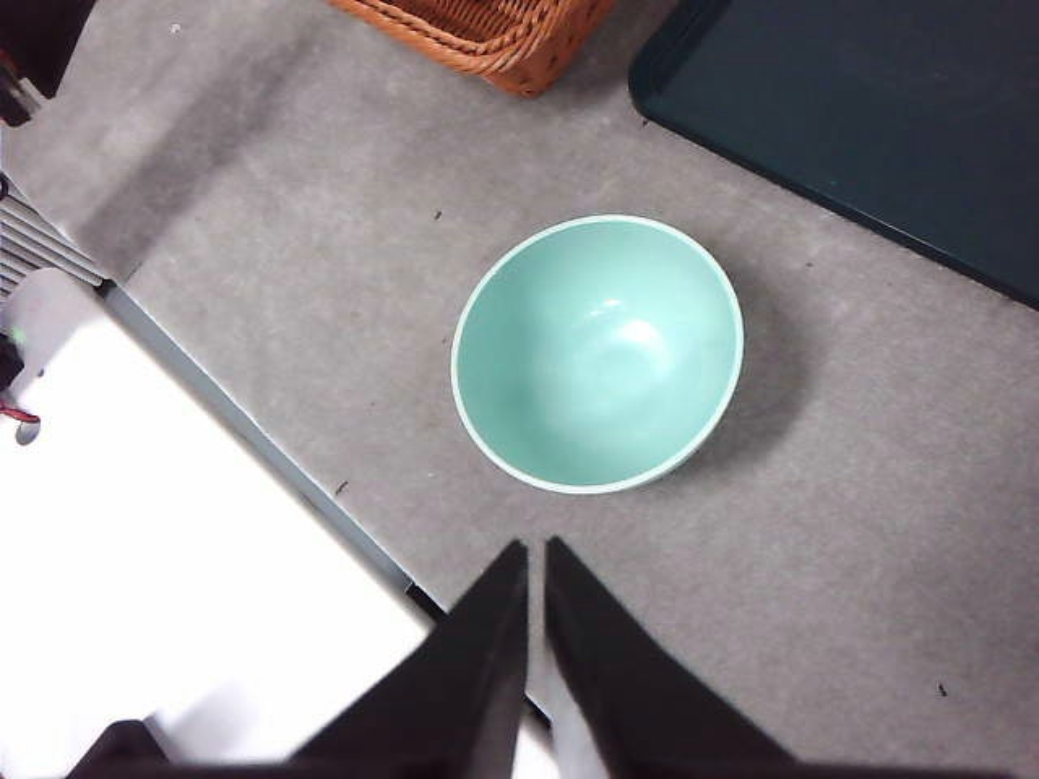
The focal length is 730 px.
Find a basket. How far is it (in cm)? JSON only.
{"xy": [517, 44], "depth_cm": 35.1}
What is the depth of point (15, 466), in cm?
44.8
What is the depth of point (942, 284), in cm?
31.4
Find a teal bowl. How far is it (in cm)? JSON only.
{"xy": [596, 349], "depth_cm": 34.6}
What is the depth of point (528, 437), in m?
0.318
